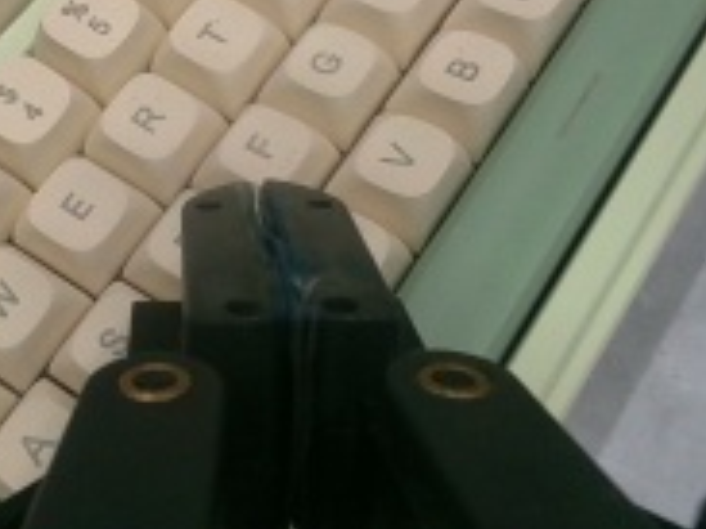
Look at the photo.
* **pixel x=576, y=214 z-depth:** 13.3 centimetres
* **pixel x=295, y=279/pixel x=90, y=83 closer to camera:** pixel x=295, y=279
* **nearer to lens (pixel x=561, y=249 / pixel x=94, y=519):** pixel x=94, y=519
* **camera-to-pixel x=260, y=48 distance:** 14.0 centimetres
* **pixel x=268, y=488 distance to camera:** 8.7 centimetres
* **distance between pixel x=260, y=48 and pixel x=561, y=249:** 5.8 centimetres
